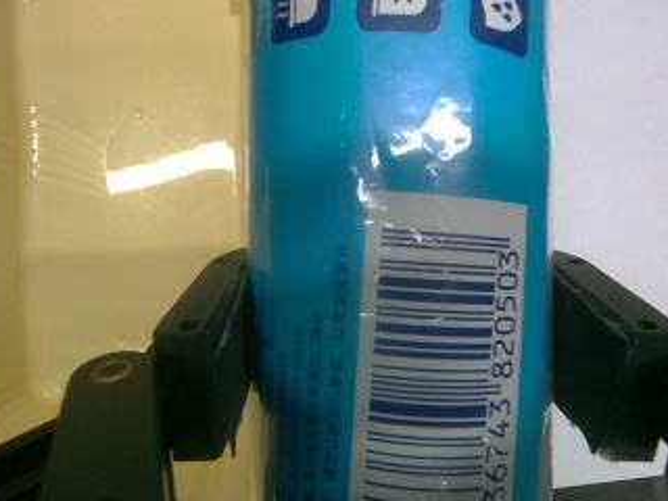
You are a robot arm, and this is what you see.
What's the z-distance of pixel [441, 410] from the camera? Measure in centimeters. 6.8
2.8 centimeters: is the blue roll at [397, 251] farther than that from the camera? Yes
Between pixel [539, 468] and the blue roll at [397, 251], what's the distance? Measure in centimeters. 4.6
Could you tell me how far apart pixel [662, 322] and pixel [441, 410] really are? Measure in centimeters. 3.8
